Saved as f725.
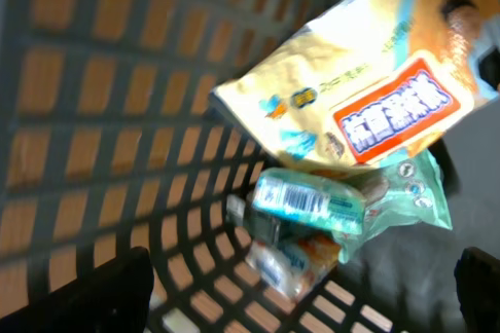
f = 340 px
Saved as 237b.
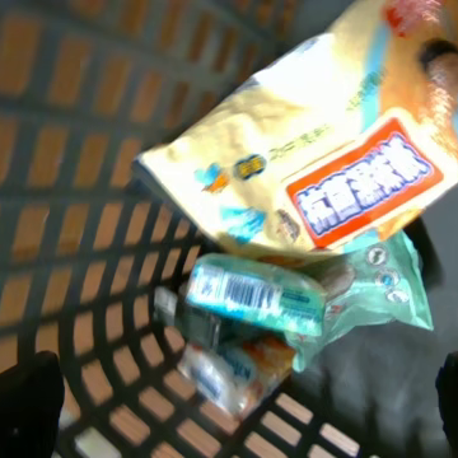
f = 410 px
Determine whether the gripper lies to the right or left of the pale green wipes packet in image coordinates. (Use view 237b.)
Left.
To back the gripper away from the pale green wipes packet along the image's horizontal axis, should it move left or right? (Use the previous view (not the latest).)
Left.
